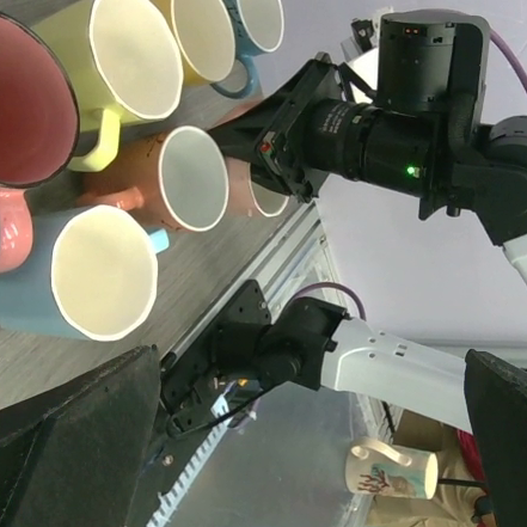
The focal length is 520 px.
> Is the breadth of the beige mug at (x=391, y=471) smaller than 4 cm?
No
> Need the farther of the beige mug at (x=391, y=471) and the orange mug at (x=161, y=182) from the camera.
That would be the beige mug.
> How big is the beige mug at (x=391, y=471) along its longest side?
I make the beige mug at (x=391, y=471) about 15.3 cm.
